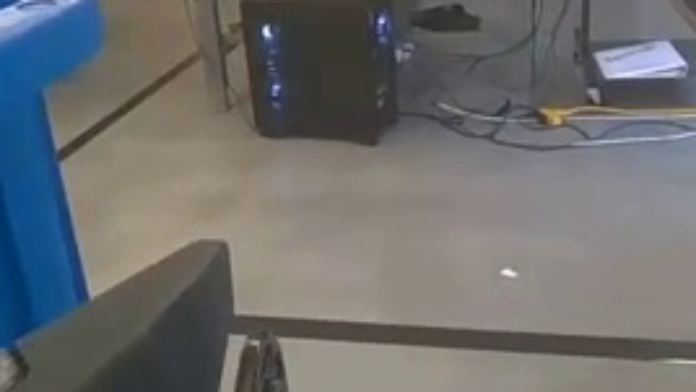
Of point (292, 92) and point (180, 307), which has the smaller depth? point (180, 307)
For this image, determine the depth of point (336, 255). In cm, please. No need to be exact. 217 centimeters
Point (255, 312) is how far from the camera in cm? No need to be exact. 197 centimeters
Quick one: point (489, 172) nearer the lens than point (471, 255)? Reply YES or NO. NO
